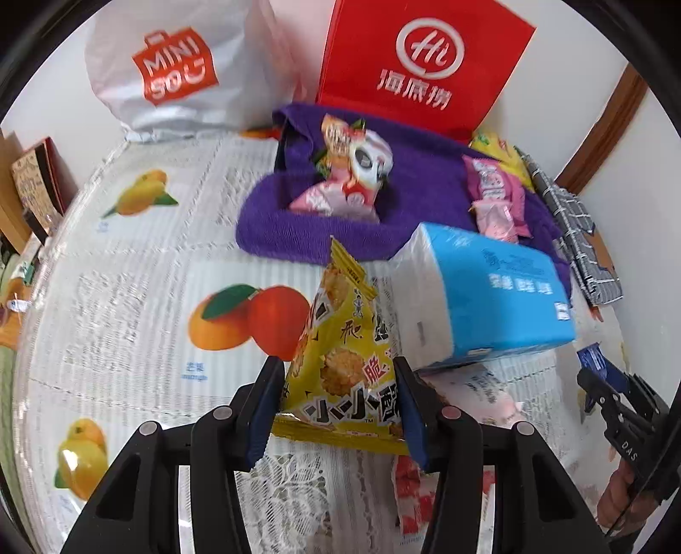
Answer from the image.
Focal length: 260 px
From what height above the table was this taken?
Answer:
approximately 0.160 m
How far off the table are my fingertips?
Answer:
approximately 0.031 m
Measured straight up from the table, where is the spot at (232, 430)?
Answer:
approximately 0.076 m
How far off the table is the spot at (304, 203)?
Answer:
approximately 0.025 m
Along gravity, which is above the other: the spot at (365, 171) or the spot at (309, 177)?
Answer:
the spot at (365, 171)
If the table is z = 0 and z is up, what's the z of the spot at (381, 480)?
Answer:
approximately 0.000 m
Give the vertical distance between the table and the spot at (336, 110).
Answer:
approximately 0.034 m
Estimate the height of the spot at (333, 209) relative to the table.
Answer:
approximately 0.032 m
